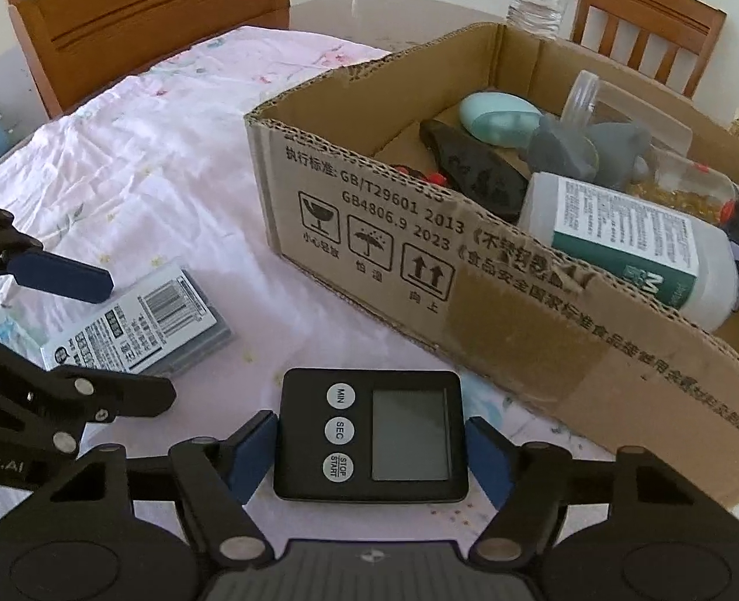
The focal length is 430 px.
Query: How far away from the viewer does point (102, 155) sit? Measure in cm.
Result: That's 26.4 cm.
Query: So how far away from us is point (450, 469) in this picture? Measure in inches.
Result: It's about 5.4 in away.
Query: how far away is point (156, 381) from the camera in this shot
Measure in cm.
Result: That's 14.6 cm.
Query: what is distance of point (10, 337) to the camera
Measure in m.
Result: Approximately 0.172 m.
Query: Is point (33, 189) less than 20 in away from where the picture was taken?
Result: Yep.
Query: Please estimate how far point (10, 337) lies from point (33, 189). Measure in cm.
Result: It comes to 14.0 cm.
